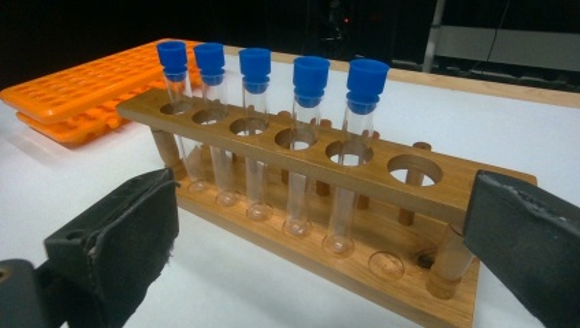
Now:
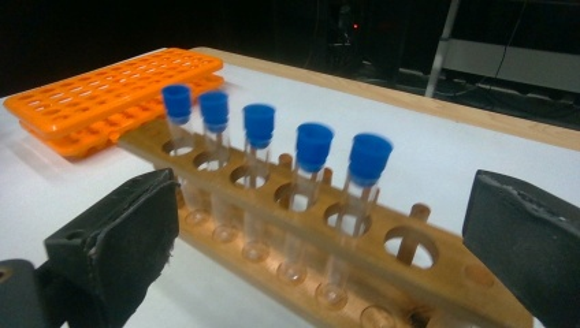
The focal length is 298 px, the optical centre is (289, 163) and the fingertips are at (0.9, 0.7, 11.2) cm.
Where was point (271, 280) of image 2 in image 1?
[277, 236]
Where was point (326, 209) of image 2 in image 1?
[327, 146]
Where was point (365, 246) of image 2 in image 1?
[369, 172]
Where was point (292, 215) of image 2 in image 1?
[293, 153]
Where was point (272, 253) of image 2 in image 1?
[276, 212]
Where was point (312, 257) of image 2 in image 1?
[316, 213]
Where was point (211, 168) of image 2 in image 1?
[210, 123]
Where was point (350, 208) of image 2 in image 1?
[351, 144]
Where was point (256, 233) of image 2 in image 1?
[259, 195]
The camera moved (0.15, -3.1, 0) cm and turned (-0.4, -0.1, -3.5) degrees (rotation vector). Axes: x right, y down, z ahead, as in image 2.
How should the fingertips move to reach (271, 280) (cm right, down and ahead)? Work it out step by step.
Same point in image 1: (277, 236)
Lens distortion: small
Corrected for the turn = (277, 236) rotated by (0.4, 0.1, 3.5) degrees = (273, 233)
Shift in y = 233 - 280 = -47 px
Pixels from centre = 233 - 163 = 70 px
Depth = (focal length * move down - pixels from centre * move ahead) / shift = (298 * (-3.1) - 70 * 0) / (-47) = (-923.8 - 0) / (-47) = -923.8 / (-47) = 19.7 cm
Right of the camera = (x - centre x) * depth / focal length = (271 - 289) * 19.7 / 298 = -1.2 cm
Down from the camera = (y - centre y) * depth / focal length = (280 - 163) * 19.7 / 298 = 7.7 cm
Offset = (right, down, depth) - fingertips = (-1.2, 7.7, 19.7) - (0.9, 0.7, 11.2) = (-2.1, 7.0, 8.5) cm
Is that point where the fingertips would close? no
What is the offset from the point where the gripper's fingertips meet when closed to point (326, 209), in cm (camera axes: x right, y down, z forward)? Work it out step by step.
Same point in image 1: (327, 146)
Lens distortion: small
Corrected for the turn = (327, 146) rotated by (0.4, 0.1, 3.5) degrees = (329, 146)
Shift in y = 146 - 209 = -63 px
Pixels from centre = 146 - 163 = -17 px
Depth = (focal length * move down - pixels from centre * move ahead) / shift = (298 * (-3.1) - (-17) * 0) / (-63) = (-923.8 - 0) / (-63) = -923.8 / (-63) = 14.7 cm
Right of the camera = (x - centre x) * depth / focal length = (326 - 289) * 14.7 / 298 = 1.8 cm
Down from the camera = (y - centre y) * depth / focal length = (209 - 163) * 14.7 / 298 = 2.3 cm
Offset = (right, down, depth) - fingertips = (1.8, 2.3, 14.7) - (0.9, 0.7, 11.2) = (0.9, 1.6, 3.5) cm
Is that point where the fingertips would close? no
